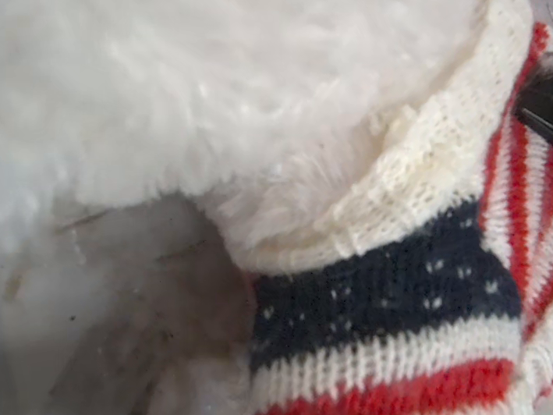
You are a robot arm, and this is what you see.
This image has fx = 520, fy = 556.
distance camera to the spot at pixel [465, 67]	4.1 inches
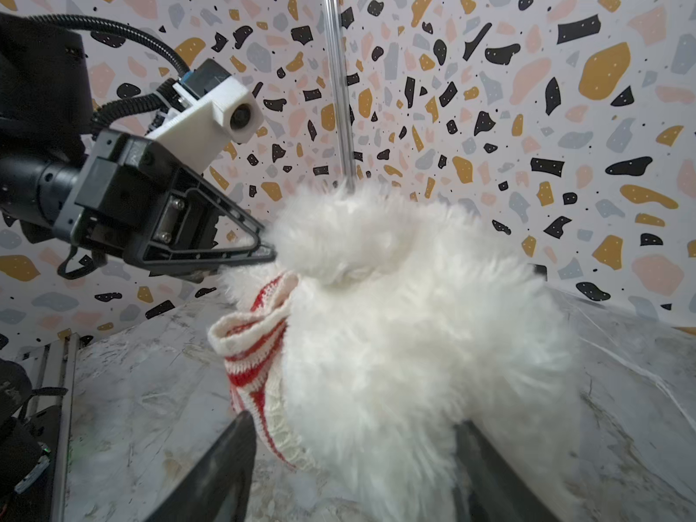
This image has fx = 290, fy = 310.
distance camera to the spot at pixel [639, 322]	17.5 inches
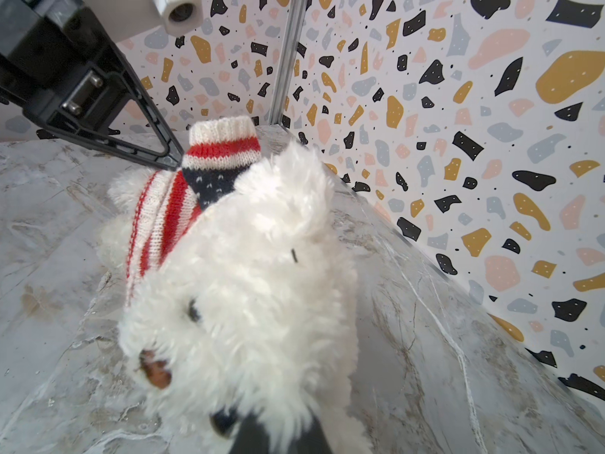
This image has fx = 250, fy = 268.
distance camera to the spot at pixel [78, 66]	5.5 inches
